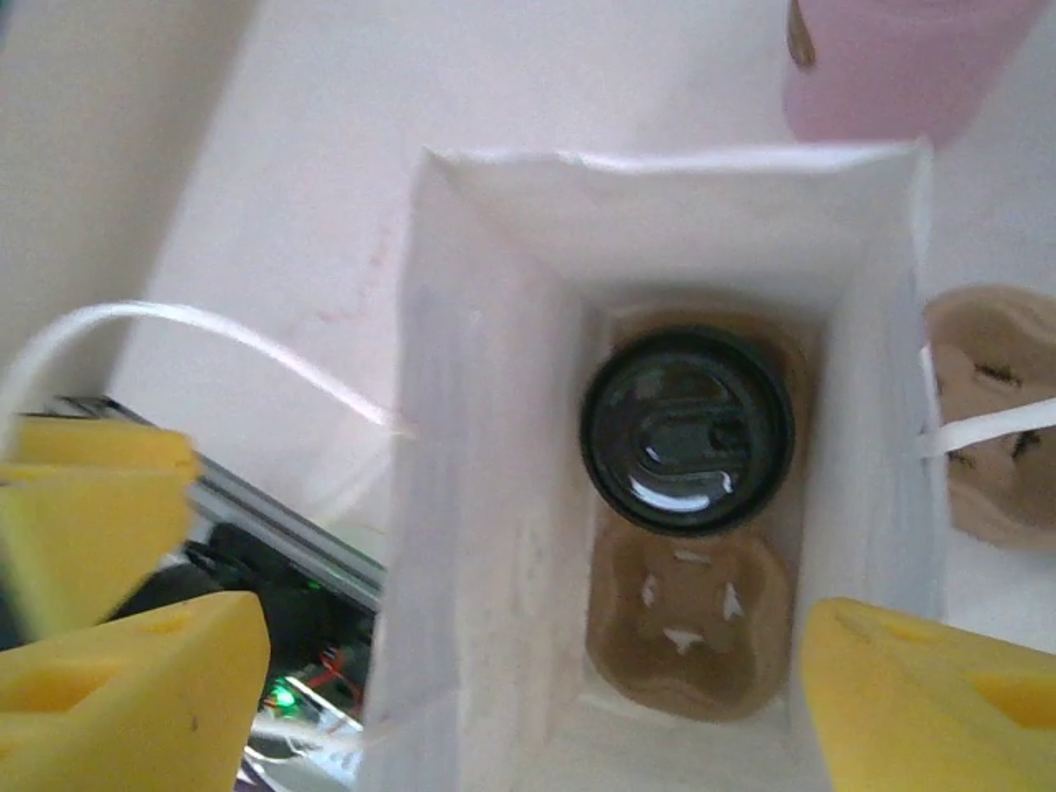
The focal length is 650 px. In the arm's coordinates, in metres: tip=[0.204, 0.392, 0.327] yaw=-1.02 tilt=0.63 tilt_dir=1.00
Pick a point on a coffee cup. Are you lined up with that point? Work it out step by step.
Coffee cup: at (685, 428)
Spot straight below the gripper: (665, 520)
Offset right in the picture ≈ 0.009 m
Offset up in the picture ≈ 0.037 m
Picture right, in the arm's axes = (cos(yaw), sin(yaw)) = (cos(-1.02), sin(-1.02)) = (0.523, -0.852)
Picture up, in the arm's axes = (-sin(yaw), cos(yaw)) = (0.852, 0.523)
Move = offset right * picture right + offset up * picture up = 0.009 * (0.523, -0.852) + 0.037 * (0.852, 0.523) = (0.036, 0.012) m
New position = tip + move = (0.204, 0.392) + (0.036, 0.012) = (0.240, 0.404) m
Length of the move = sqrt(0.036^2 + 0.012^2) = 0.038 m
Lined up (within 0.02 m)? 0.038 >= 0.02, so no
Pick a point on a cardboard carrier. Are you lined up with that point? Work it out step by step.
Cardboard carrier: at (685, 644)
Spot straight below the gripper: (665, 520)
Offset right in the picture ≈ -0.003 m
Offset up in the picture ≈ -0.081 m
Picture right, in the arm's axes = (cos(yaw), sin(yaw)) = (cos(-1.02), sin(-1.02)) = (0.523, -0.852)
Picture up, in the arm's axes = (-sin(yaw), cos(yaw)) = (0.852, 0.523)
Move = offset right * picture right + offset up * picture up = -0.003 * (0.523, -0.852) + (-0.081) * (0.852, 0.523) = (-0.071, -0.040) m
New position = tip + move = (0.204, 0.392) + (-0.071, -0.040) = (0.133, 0.352) m
Length of the move = sqrt((-0.071)^2 + (-0.040)^2) = 0.081 m
Lined up (within 0.02 m)? 0.081 >= 0.02, so no
